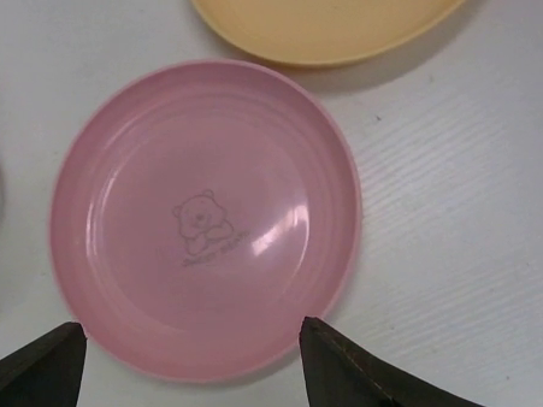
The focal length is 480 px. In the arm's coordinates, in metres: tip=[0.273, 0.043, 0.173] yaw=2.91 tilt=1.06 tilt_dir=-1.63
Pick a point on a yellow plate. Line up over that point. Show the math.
Yellow plate: pixel (326, 13)
Spot straight below the gripper: (276, 336)
Error right in the picture ~ 0.042 m
Error up in the picture ~ 0.202 m
Picture right, in the arm's axes = (cos(yaw), sin(yaw)) = (cos(2.91), sin(2.91)) = (-0.973, 0.230)
Picture up, in the arm's axes = (-sin(yaw), cos(yaw)) = (-0.230, -0.973)
Move = error right * picture right + error up * picture up = 0.042 * (-0.973, 0.230) + 0.202 * (-0.230, -0.973) = (-0.087, -0.187) m
New position = tip + move = (0.273, 0.043) + (-0.087, -0.187) = (0.186, -0.144) m
Distance to move = sqrt((-0.087)**2 + (-0.187)**2) = 0.206 m
Already lined up (within 0.02 m)? 0.206 >= 0.02, so no
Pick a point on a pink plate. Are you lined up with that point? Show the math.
Pink plate: pixel (206, 217)
Spot straight below the gripper: (276, 336)
Error right in the picture ~ -0.042 m
Error up in the picture ~ 0.077 m
Picture right, in the arm's axes = (cos(yaw), sin(yaw)) = (cos(2.91), sin(2.91)) = (-0.973, 0.230)
Picture up, in the arm's axes = (-sin(yaw), cos(yaw)) = (-0.230, -0.973)
Move = error right * picture right + error up * picture up = -0.042 * (-0.973, 0.230) + 0.077 * (-0.230, -0.973) = (0.023, -0.085) m
New position = tip + move = (0.273, 0.043) + (0.023, -0.085) = (0.296, -0.042) m
Distance to move = sqrt(0.023**2 + (-0.085)**2) = 0.088 m
Lined up (within 0.02 m)? 0.088 >= 0.02, so no
